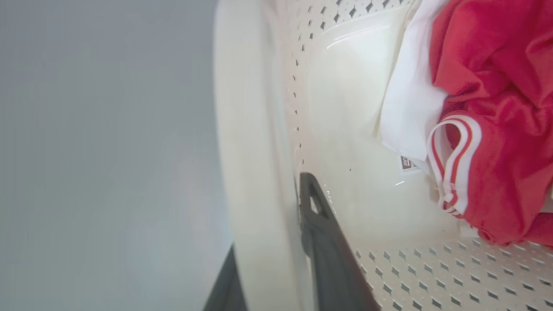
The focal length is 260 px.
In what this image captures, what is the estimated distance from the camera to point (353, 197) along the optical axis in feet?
0.666

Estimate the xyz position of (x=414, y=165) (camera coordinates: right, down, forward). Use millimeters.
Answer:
(109, 8, 197)

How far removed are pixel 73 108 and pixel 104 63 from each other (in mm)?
43

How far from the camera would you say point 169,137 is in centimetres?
20.6

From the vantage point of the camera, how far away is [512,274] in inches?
6.26

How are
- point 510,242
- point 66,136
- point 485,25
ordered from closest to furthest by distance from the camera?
point 485,25 → point 510,242 → point 66,136

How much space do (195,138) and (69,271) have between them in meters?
0.159

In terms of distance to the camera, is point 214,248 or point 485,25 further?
point 214,248

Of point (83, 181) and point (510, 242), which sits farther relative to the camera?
point (83, 181)

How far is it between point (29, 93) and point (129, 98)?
0.078 meters

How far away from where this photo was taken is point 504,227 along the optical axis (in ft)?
0.526

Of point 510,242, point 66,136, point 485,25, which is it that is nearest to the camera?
point 485,25

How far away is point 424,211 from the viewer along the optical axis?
0.201 m

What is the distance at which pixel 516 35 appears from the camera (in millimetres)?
146

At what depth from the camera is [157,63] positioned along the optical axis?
19.5cm

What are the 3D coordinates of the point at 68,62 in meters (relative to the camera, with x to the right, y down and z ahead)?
(-0.157, -0.070, 0.196)

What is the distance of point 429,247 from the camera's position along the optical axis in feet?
0.639

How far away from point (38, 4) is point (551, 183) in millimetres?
376

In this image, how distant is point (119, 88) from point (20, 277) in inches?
7.47

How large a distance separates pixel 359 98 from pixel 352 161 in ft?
0.160

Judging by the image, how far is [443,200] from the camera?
0.615 feet

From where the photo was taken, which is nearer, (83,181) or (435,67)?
(435,67)

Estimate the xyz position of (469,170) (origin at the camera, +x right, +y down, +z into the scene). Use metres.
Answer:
(0.136, 0.011, 0.173)
